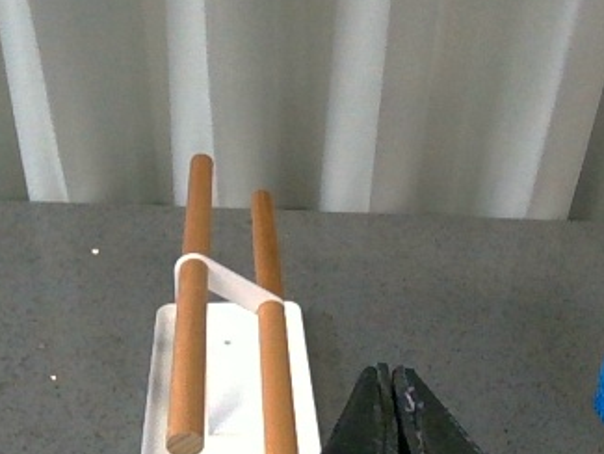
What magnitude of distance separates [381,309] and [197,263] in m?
0.24

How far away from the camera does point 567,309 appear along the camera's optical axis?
0.59 meters

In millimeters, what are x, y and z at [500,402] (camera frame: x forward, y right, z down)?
(496, 134, 118)

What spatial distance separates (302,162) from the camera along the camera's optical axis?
28.45 inches

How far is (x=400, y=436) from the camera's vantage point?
0.08 metres

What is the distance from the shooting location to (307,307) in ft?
1.90

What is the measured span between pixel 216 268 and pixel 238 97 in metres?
0.31

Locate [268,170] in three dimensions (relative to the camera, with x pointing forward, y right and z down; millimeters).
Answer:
(708, -32, -54)

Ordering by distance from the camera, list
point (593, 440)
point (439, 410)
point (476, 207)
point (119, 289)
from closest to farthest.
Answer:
point (439, 410)
point (593, 440)
point (119, 289)
point (476, 207)

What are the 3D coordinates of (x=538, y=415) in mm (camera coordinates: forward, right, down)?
(485, 156, 125)

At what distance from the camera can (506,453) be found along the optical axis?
457mm

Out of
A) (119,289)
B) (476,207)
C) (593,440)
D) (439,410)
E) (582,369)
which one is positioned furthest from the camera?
(476,207)

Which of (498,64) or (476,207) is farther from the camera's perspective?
(476,207)

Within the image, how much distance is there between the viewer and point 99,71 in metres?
0.66

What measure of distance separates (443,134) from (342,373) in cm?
28.3

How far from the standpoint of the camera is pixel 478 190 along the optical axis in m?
0.73

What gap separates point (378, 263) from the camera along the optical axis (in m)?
0.64

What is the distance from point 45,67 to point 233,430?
35.1 cm

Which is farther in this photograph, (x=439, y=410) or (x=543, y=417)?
(x=543, y=417)

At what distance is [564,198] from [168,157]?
1.260 feet

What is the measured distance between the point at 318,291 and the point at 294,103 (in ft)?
0.61

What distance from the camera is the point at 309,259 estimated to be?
0.64m
